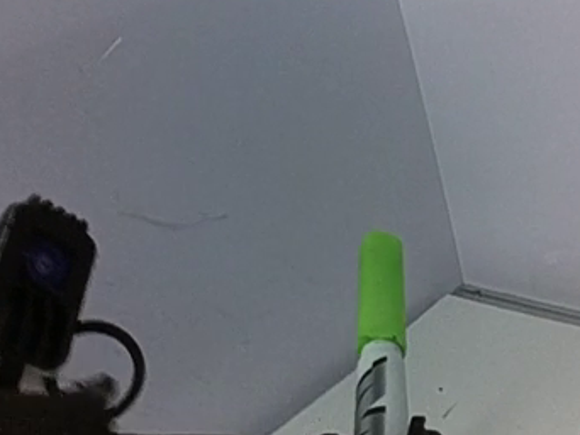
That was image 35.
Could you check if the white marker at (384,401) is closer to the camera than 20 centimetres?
yes
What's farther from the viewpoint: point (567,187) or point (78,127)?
Depth comparison of point (567,187) and point (78,127): the farther is point (567,187).
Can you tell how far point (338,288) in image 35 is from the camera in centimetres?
Seen from the camera, point (338,288) in image 35 lies at a depth of 73.2 centimetres.
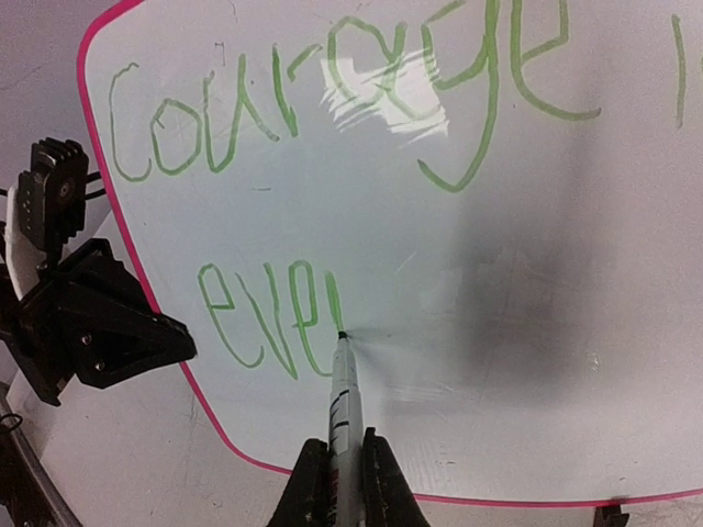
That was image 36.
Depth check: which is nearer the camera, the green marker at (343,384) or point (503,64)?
The nearer to the camera, of the green marker at (343,384) and point (503,64), is point (503,64).
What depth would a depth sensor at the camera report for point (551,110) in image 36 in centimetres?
Looking through the camera, point (551,110) in image 36 is about 8.6 centimetres away.
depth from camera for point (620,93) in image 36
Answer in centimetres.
Judging by eye, point (620,93) in image 36 is 7.7 centimetres from the camera.
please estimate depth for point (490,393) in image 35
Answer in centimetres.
The camera sees point (490,393) in image 35 at a depth of 60.1 centimetres.
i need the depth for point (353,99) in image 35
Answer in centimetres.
Looking through the camera, point (353,99) in image 35 is about 71.1 centimetres away.
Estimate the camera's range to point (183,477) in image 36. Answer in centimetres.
From the lens, point (183,477) in image 36 is about 27.4 centimetres away.
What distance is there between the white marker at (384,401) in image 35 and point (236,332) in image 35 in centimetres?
In the real scene, the white marker at (384,401) in image 35 and point (236,332) in image 35 are separated by 56.7 centimetres, point to point.
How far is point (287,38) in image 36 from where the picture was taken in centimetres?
Point (287,38) in image 36 is at a depth of 9.9 centimetres.
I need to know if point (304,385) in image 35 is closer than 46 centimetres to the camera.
no
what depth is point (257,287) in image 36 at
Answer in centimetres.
In camera coordinates, point (257,287) in image 36 has a depth of 15.3 centimetres.
